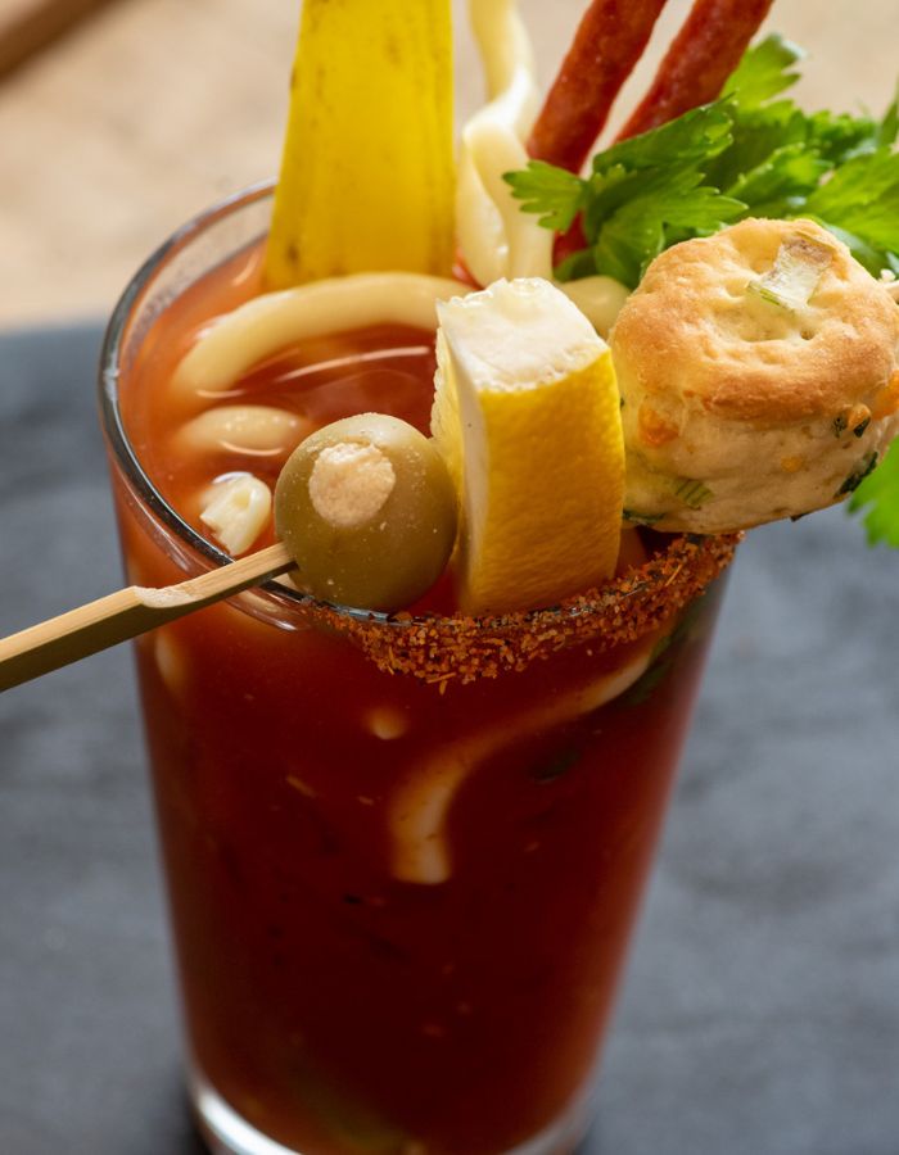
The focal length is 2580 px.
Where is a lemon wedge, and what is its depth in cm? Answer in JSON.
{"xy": [529, 444], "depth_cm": 33.6}
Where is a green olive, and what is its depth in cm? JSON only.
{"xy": [367, 513], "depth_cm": 34.7}
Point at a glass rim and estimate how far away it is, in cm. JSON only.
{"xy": [382, 623], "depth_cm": 35.4}
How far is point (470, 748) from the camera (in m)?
0.381
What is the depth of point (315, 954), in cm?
43.2
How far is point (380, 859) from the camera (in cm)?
40.3
